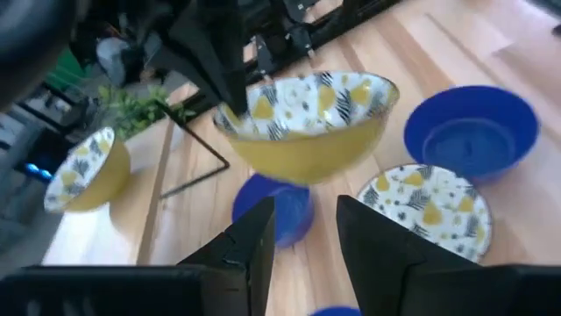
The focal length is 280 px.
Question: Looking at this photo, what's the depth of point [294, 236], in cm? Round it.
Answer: 37

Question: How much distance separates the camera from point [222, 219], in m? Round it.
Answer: 0.48

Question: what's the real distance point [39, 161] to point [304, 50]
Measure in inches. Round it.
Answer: 132

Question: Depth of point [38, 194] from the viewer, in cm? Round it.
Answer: 317

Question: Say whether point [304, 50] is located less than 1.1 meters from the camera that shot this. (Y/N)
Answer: Y

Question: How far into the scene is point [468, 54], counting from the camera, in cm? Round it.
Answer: 41

